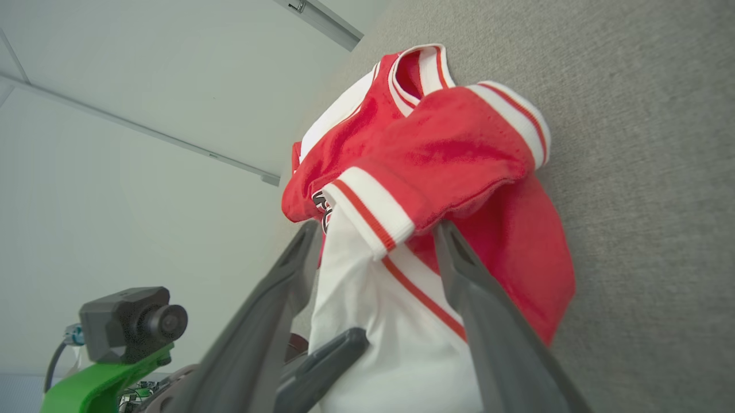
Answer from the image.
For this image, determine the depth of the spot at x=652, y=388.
0.100 meters.
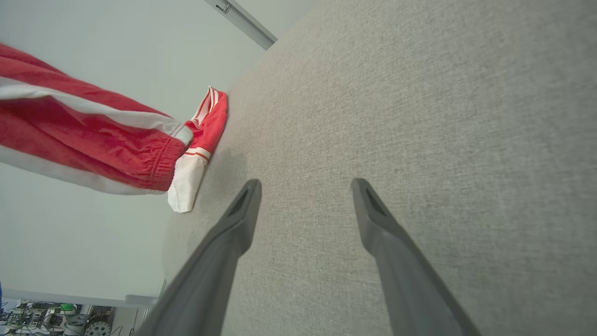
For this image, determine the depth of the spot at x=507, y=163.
0.092 meters.
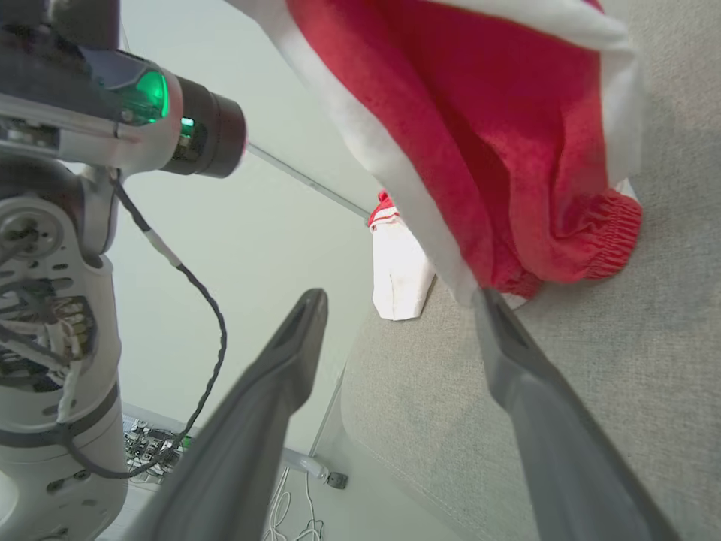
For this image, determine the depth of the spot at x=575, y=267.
0.155 meters.
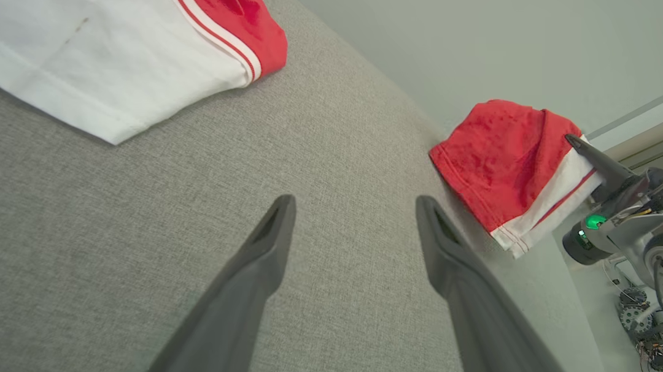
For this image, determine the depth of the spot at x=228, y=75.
0.186 meters.
